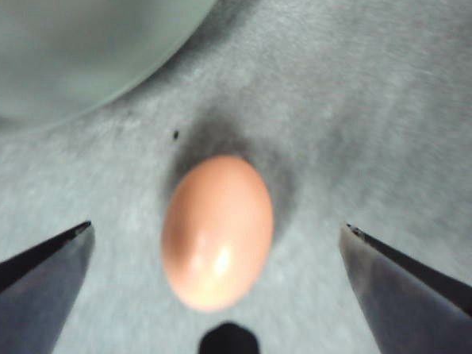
What side-to-side motion aligns the claw with the egg (inches)?
0.1in left
camera to the egg distance pls
Answer in inches.
about 5.0in
